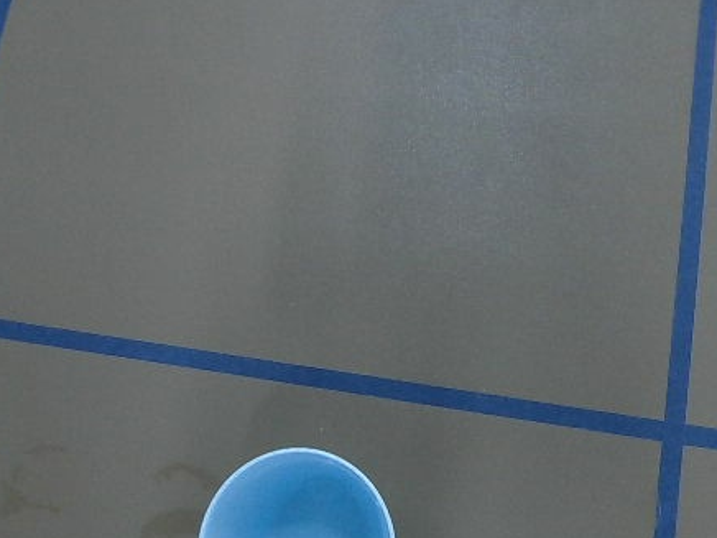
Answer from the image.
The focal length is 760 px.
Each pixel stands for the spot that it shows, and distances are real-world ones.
**Question:** Distance between the point at [122, 415] and the point at [379, 40] please
Answer in a sentence.
**Answer:** In the real scene, the point at [122, 415] and the point at [379, 40] are separated by 245 millimeters, point to point.

**Question:** Distance from camera: which is greater, the point at [379, 40] or the point at [400, 532]? Answer in a sentence.
**Answer:** When the point at [379, 40] and the point at [400, 532] are compared by camera distance, the farther is the point at [379, 40].

**Question:** What is the distance between the camera and the point at [87, 152]? Answer in a sentence.
**Answer:** The point at [87, 152] is at a depth of 422 millimeters.

**Question:** i need the depth for the point at [489, 204]
Answer in a sentence.
**Answer:** In this image, the depth of the point at [489, 204] is roughly 400 millimeters.

**Question:** how far away is the point at [415, 471] from the point at [400, 532]
Answer in a sentence.
**Answer:** As the crow flies, the point at [400, 532] to the point at [415, 471] is 30 millimeters.

**Question:** Say how far the point at [357, 231] is from the point at [489, 204]. Answer in a sentence.
**Answer:** Taking depth into account, the point at [357, 231] and the point at [489, 204] are 70 millimeters apart.

